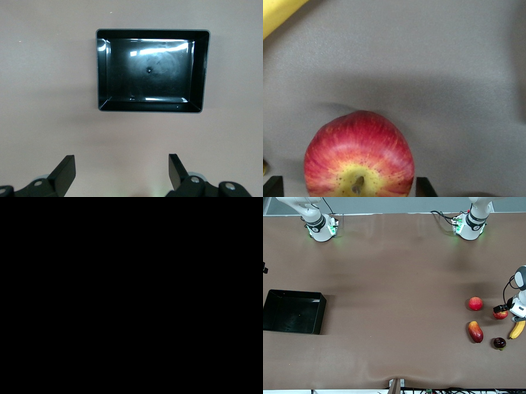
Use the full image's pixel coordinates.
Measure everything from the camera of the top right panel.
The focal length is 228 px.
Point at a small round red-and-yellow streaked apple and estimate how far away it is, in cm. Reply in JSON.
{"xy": [359, 168], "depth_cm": 12.9}
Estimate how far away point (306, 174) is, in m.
0.137
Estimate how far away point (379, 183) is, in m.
0.131
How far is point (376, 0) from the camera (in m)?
0.175
